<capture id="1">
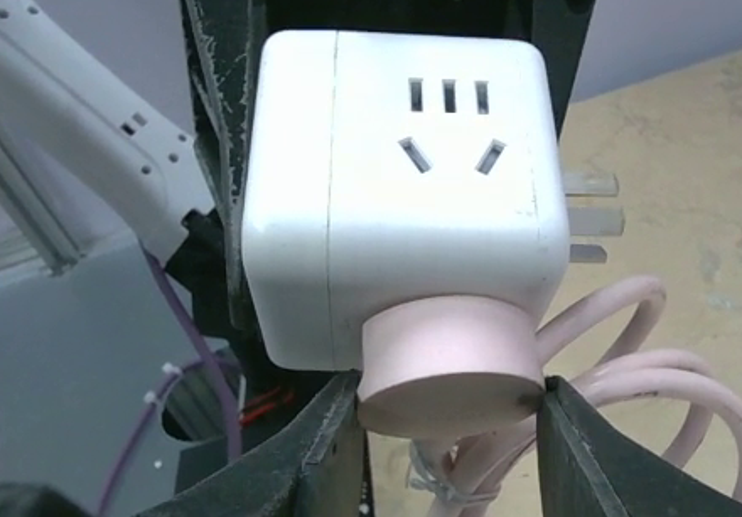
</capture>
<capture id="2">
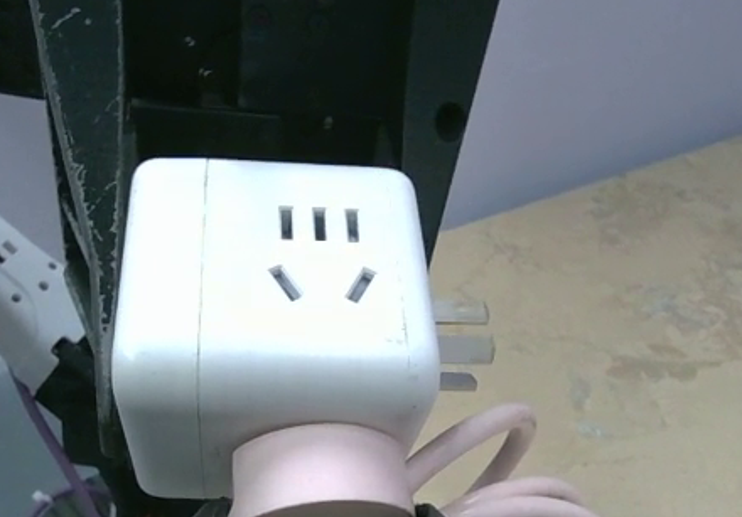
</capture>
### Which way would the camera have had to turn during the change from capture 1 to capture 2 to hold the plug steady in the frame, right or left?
left

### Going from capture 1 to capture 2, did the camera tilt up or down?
up

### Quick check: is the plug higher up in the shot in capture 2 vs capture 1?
no

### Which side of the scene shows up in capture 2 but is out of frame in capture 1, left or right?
right

